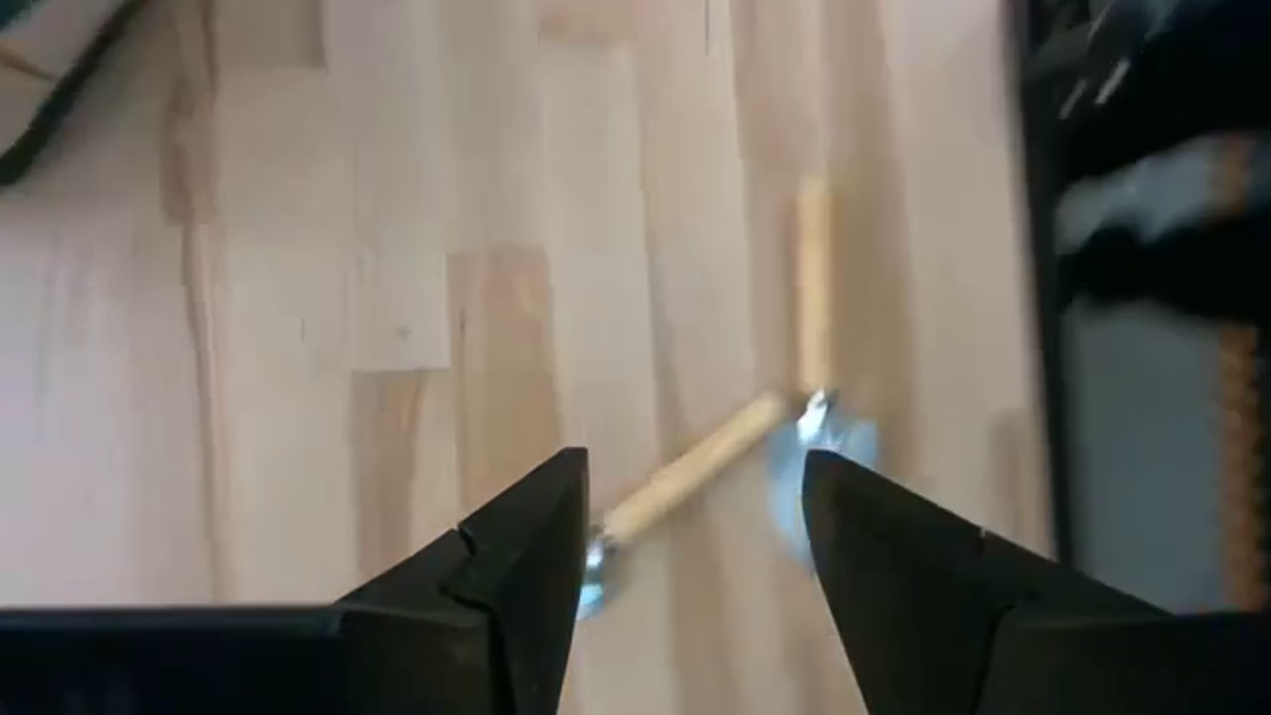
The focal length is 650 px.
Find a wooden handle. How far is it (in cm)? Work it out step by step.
Position in the image: (686, 475)
Edge pixels: (604, 535), (783, 403)
Span in pixels = sqrt((783 - 604)^2 + (535 - 403)^2) = 222 px
Actual span ≈ 9.6 cm
Distance = focal length * actual span / span in pixels = 650 * 9.6 / 222 = 28.1 cm
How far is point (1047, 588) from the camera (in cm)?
6.1
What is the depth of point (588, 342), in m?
0.28
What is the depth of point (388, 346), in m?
0.27
